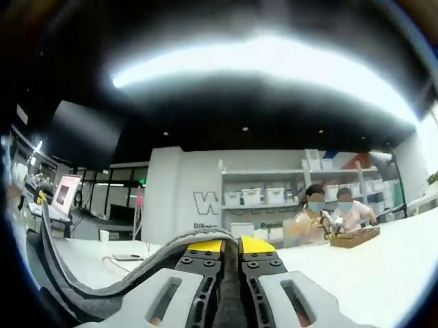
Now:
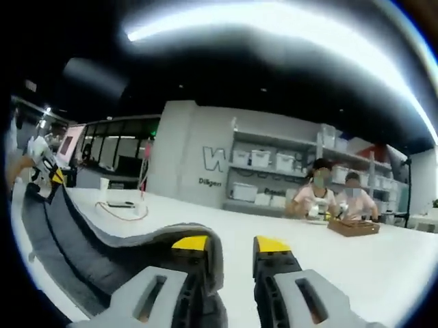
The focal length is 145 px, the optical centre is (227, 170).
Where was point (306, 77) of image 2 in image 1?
[283, 108]
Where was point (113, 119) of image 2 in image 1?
[104, 168]
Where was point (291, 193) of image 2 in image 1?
[287, 223]
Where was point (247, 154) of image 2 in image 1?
[238, 194]
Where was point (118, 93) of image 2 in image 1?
[112, 145]
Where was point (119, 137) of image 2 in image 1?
[108, 185]
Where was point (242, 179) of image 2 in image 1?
[237, 218]
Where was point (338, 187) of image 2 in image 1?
[332, 205]
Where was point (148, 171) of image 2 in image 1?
[141, 220]
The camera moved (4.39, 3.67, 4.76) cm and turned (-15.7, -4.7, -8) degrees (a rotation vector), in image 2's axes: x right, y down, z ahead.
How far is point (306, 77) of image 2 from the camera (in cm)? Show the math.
Match in image 1: (283, 108)
Lens distortion: too large to triangulate
Estimated depth: about 167.0 cm
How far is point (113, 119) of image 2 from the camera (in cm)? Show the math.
Match in image 1: (104, 168)
Lens distortion: too large to triangulate
Estimated depth: about 373.9 cm
